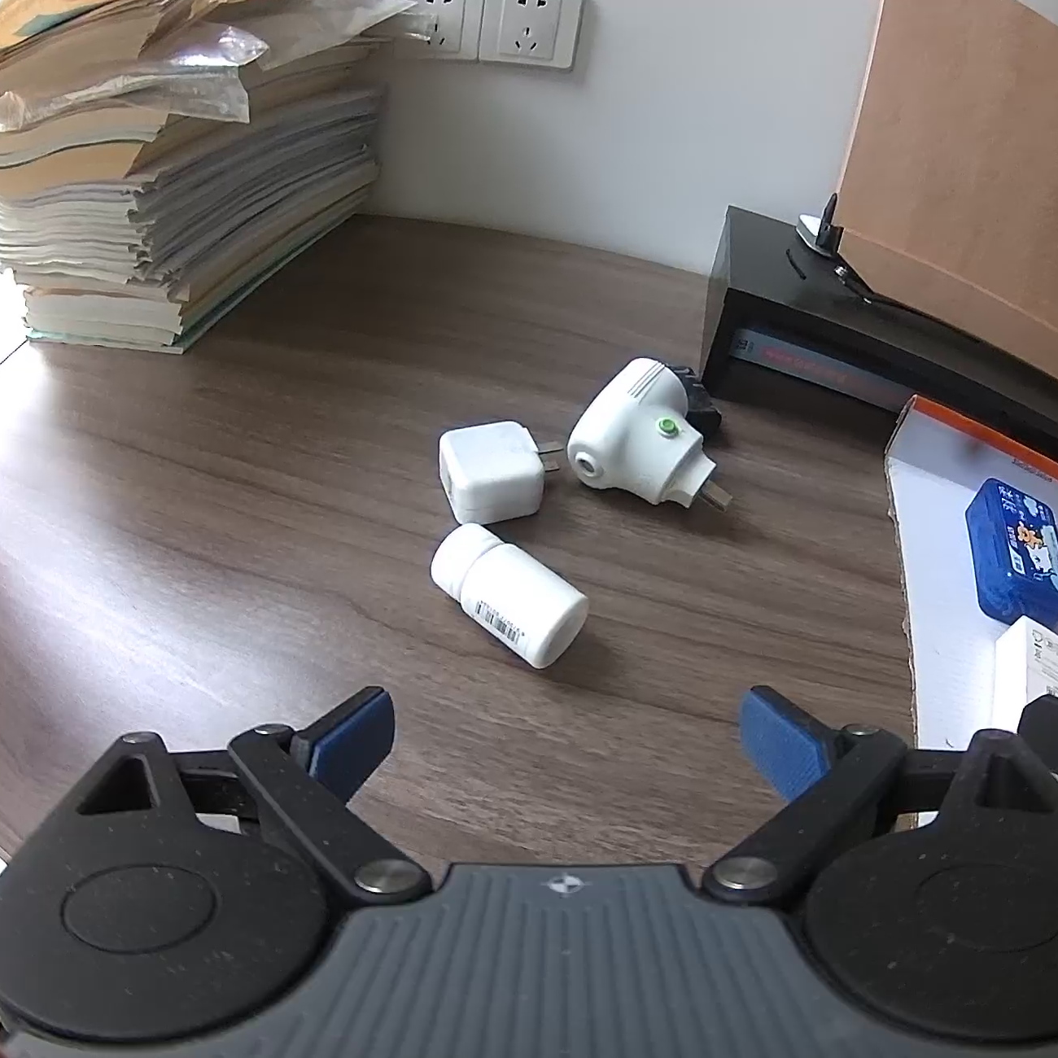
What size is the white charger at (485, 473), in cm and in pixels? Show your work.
True size: about 4.8 cm
Endpoints: (441, 481), (547, 463)
Apparent size = sqrt((547 - 441)^2 + (481 - 463)^2) = 108 px
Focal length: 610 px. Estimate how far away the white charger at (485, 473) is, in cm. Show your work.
Distance = focal length * true size / apparent size = 610 * 4.8 / 108 = 27.1 cm
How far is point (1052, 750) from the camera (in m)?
0.12
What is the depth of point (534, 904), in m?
0.06
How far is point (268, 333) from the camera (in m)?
0.36
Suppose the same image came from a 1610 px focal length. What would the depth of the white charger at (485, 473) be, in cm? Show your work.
Distance = focal length * true size / apparent size = 1610 * 4.8 / 108 = 71.6 cm
